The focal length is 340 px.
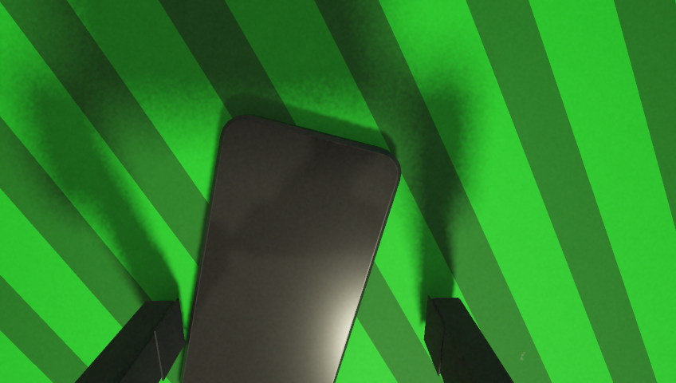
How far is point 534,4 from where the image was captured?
0.124m

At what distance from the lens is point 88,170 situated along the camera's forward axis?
0.136 meters

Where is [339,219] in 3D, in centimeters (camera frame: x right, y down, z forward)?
(0.0, 1.1, 13.7)

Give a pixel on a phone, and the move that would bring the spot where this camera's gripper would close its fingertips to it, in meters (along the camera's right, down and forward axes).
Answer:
(285,252), offset (-0.007, -0.033, -0.014)

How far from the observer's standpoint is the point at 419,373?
0.170 meters

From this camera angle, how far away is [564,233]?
15.1 centimetres

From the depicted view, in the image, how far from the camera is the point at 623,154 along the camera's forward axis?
14.1 centimetres

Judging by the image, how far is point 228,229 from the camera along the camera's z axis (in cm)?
13.6

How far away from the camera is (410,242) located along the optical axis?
0.149 m

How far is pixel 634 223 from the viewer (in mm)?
150

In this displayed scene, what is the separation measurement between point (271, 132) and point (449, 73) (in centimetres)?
7.1

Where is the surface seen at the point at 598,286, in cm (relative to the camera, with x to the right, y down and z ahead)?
(12.1, 4.4, 15.9)

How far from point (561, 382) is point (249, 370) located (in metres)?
0.156
